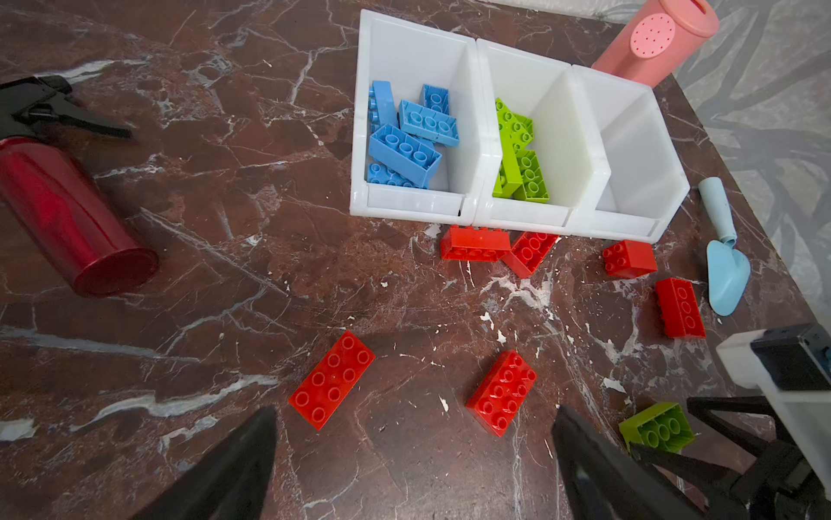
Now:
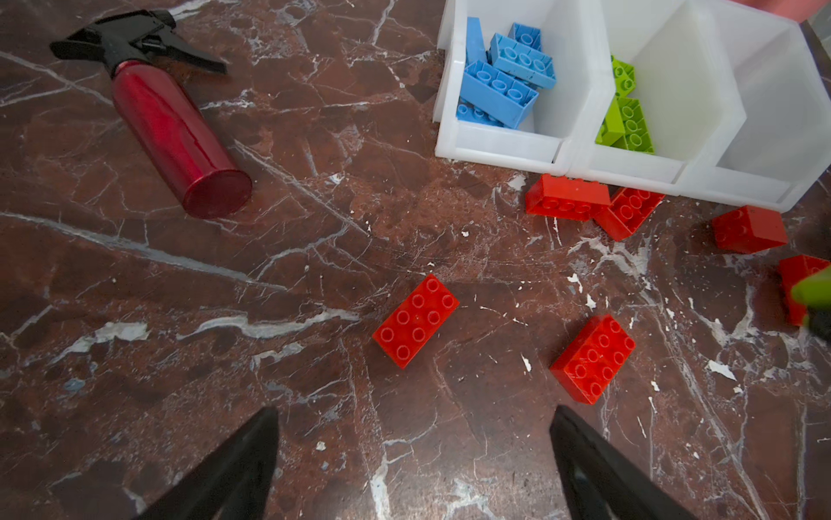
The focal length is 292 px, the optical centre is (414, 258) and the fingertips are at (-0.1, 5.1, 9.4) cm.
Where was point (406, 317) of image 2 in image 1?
[321, 379]
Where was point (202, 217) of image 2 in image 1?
[101, 295]
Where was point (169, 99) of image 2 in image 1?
[59, 177]
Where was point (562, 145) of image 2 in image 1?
[464, 200]
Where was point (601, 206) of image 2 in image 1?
[504, 251]
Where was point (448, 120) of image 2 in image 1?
[358, 184]
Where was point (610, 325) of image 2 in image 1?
[514, 360]
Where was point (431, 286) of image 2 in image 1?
[347, 344]
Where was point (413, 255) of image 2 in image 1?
[333, 310]
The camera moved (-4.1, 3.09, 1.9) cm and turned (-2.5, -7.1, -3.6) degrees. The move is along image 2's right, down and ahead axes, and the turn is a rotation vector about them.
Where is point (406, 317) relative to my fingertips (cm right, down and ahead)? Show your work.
Same point in image 1: (321, 379)
Lens distortion: small
With the camera's turn undone = (321, 379) rotated by (2.5, 7.1, 3.6) degrees = (354, 356)
Shift in x = 354 − 406 = -52 px
Pixels from centre = 354 − 414 = -60 px
Depth = (focal length × move right − pixels from centre × move ahead) ÷ shift = (292 × (-4.1) − (-60) × 1.9) ÷ (-52) = (-1197.2 − (-114)) ÷ (-52) = -1083.2 ÷ (-52) = 20.8 cm
Right of the camera ≈ -0.6 cm
Down from the camera ≈ 4.0 cm
Offset = (right, down, depth) − fingertips = (-0.6, 4.0, 20.8) − (-0.1, 5.1, 9.4) = (-0.5, -1.1, 11.4) cm
Would closing now pinch that exact spot? no
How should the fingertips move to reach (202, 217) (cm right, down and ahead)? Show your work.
Same point in image 1: (101, 295)
Lens distortion: small, but non-square pixels can throw off triangulation
Depth ≈ 21.8 cm
Right of the camera ≈ -15.8 cm
Down from the camera ≈ -2.9 cm
Offset = (right, down, depth) − fingertips = (-15.8, -2.9, 21.8) − (-0.1, 5.1, 9.4) = (-15.7, -8.0, 12.4) cm
Would closing now pinch that exact spot? no
